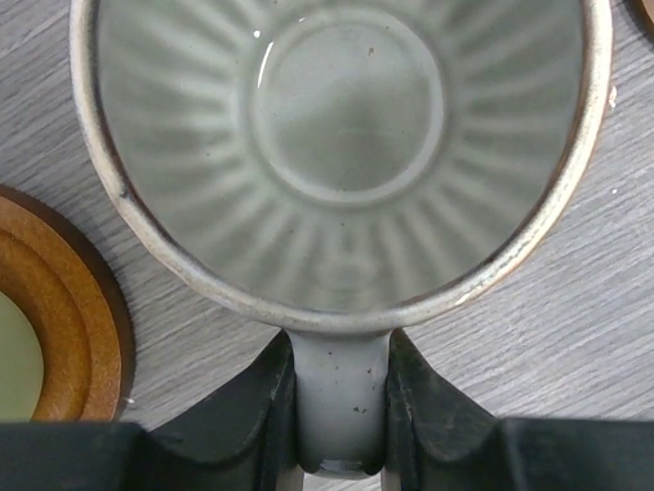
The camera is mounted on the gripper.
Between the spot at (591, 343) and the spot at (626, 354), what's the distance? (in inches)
0.5 in
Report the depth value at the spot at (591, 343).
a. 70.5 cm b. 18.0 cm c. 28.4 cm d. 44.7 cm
b
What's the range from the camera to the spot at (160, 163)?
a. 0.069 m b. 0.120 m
b
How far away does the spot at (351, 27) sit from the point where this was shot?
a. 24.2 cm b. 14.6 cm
b
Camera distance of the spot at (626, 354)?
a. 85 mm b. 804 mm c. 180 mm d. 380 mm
c
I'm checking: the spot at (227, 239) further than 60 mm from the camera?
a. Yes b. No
a
